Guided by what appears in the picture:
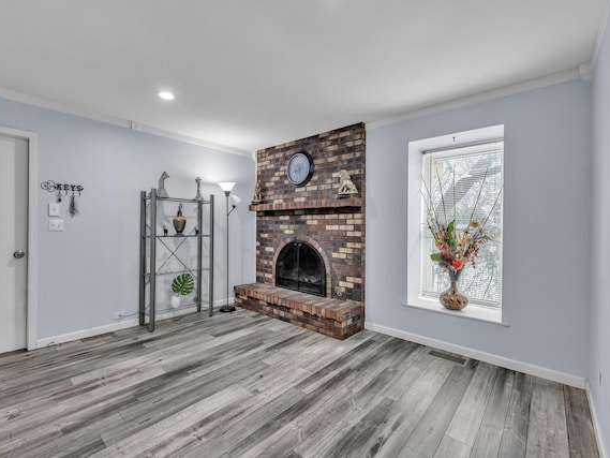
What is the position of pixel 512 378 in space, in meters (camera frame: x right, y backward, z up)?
(1.63, -2.43, -1.17)

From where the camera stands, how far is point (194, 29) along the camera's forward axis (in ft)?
6.00

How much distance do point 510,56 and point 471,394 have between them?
93.9 inches

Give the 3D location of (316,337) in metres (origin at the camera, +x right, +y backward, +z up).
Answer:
(0.12, -3.25, -1.16)

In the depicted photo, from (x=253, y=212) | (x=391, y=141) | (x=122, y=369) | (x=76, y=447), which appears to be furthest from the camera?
(x=253, y=212)

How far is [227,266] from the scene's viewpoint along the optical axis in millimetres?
4369

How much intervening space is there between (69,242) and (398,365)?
11.0 ft

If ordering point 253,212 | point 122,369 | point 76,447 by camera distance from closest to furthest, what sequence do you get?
point 76,447 < point 122,369 < point 253,212

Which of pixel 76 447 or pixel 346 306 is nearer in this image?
pixel 76 447

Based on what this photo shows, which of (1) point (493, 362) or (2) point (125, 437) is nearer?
(2) point (125, 437)

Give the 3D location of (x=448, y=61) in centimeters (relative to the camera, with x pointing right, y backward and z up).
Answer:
(102, -220, 119)

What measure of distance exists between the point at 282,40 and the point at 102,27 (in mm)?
1080

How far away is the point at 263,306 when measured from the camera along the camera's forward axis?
4.01 metres

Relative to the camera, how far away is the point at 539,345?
8.04ft

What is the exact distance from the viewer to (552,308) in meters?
2.40

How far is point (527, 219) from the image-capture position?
2.50 m

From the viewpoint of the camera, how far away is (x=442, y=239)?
9.95 feet

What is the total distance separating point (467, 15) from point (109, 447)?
10.1ft

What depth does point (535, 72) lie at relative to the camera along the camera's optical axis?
7.72 ft

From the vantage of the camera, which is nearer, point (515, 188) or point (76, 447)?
point (76, 447)

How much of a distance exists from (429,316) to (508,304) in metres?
0.70

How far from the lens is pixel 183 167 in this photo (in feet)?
12.9

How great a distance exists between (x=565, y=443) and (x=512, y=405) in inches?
13.7
